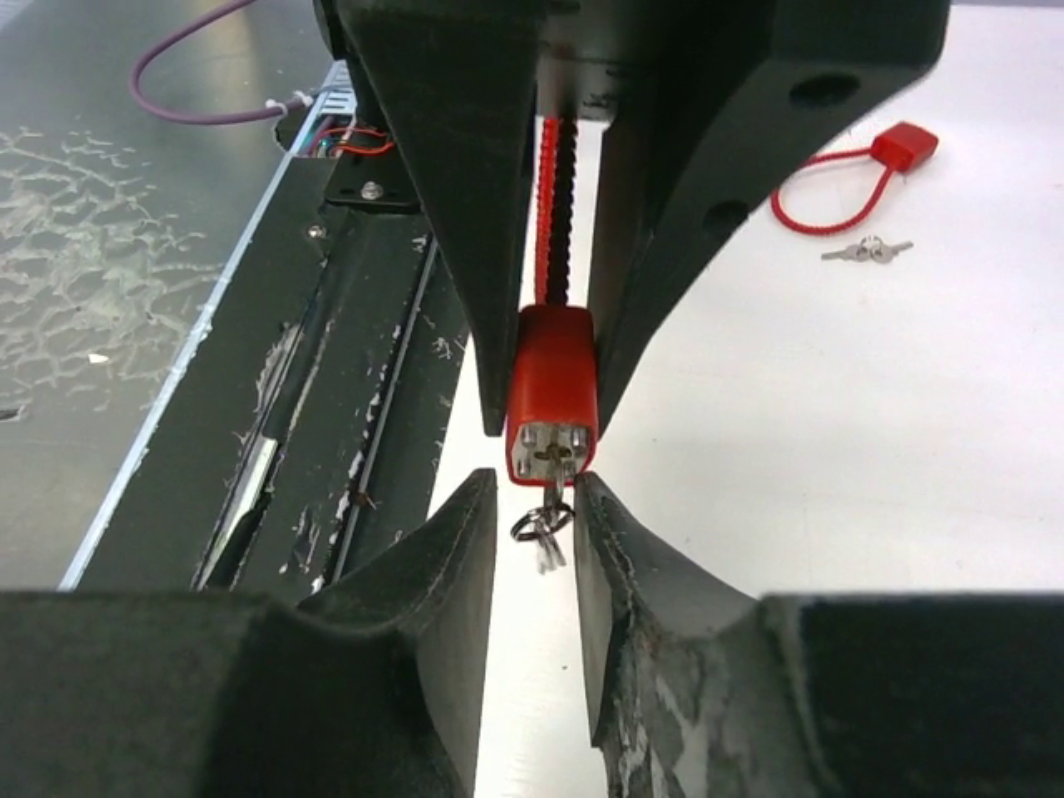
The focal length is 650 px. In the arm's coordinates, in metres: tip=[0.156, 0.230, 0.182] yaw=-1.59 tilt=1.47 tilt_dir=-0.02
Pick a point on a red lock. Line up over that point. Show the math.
Red lock: pixel (552, 414)
Spot straight below the gripper: (535, 487)
Offset right in the image ≈ 0.005 m
Offset up in the image ≈ 0.004 m
Image right, in the arm's axes = (cos(yaw), sin(yaw)) = (cos(-1.59), sin(-1.59)) = (-0.019, -1.000)
Image up, in the arm's axes = (-sin(yaw), cos(yaw)) = (1.000, -0.019)
Move = offset right · image right + offset up · image up = 0.005 · (-0.019, -1.000) + 0.004 · (1.000, -0.019) = (0.004, -0.005) m
Target = tip + move = (0.156, 0.230) + (0.004, -0.005) = (0.160, 0.225) m
Length of the move = √(0.004² + (-0.005)²) = 0.006 m
Lined up to begin with (within 0.02 m)? 0.006 < 0.02, so yes
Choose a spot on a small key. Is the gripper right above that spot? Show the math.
Small key: pixel (855, 253)
Spot straight below the gripper: (535, 487)
Offset right in the image ≈ 0.207 m
Offset up in the image ≈ 0.256 m
Image right, in the arm's axes = (cos(yaw), sin(yaw)) = (cos(-1.59), sin(-1.59)) = (-0.019, -1.000)
Image up, in the arm's axes = (-sin(yaw), cos(yaw)) = (1.000, -0.019)
Move = offset right · image right + offset up · image up = 0.207 · (-0.019, -1.000) + 0.256 · (1.000, -0.019) = (0.252, -0.212) m
Target = tip + move = (0.156, 0.230) + (0.252, -0.212) = (0.408, 0.018) m
Length of the move = √(0.252² + (-0.212)²) = 0.329 m
Lined up (within 0.02 m)? 0.329 ≥ 0.02, so no
